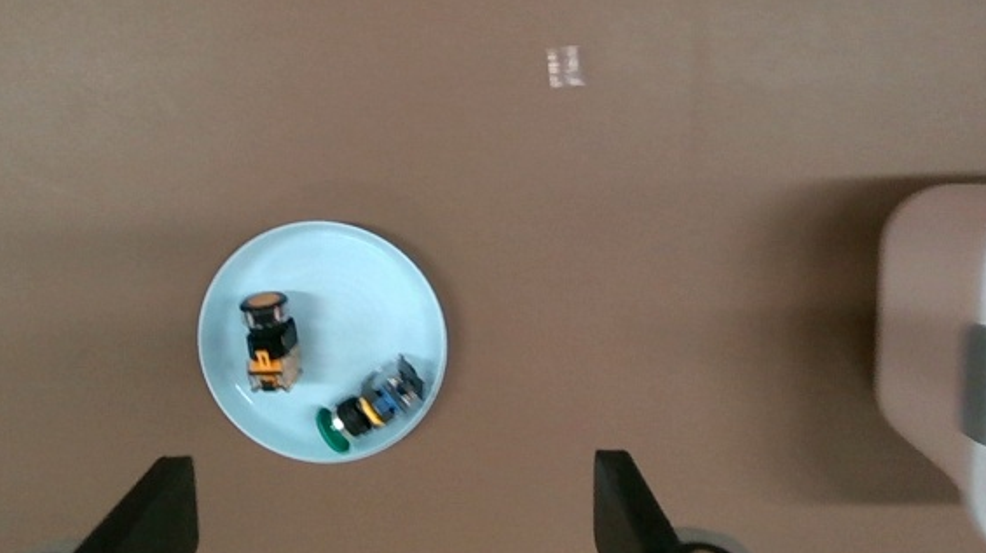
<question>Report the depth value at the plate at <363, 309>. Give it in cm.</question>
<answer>That's 51.5 centimeters.</answer>
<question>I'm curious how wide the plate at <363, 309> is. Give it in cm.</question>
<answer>I'd estimate 18.2 centimeters.</answer>
